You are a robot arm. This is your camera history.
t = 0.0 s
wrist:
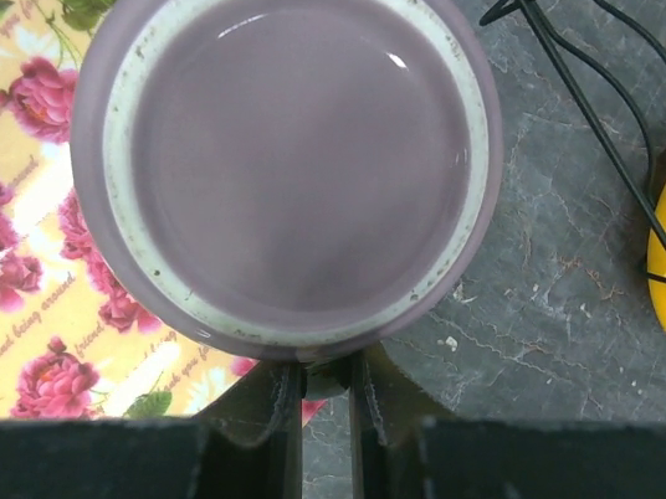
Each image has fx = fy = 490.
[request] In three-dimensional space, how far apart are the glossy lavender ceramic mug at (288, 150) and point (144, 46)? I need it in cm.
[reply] 3 centimetres.
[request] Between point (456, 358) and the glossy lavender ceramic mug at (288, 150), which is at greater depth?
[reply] Point (456, 358).
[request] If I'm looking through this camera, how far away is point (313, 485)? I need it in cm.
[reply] 23 centimetres.
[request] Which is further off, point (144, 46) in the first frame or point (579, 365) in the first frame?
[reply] Point (579, 365) in the first frame.
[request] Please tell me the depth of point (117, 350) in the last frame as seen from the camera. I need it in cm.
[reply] 20 centimetres.
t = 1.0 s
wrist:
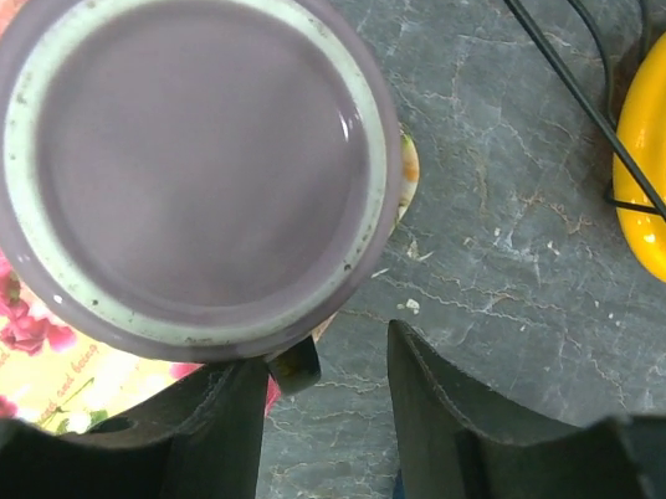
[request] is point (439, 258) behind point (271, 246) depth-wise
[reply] Yes.
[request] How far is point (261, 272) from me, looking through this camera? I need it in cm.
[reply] 10 centimetres.
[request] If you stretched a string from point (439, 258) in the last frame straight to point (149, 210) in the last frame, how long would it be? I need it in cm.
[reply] 15 centimetres.
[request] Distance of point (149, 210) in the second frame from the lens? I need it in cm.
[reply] 9 centimetres.
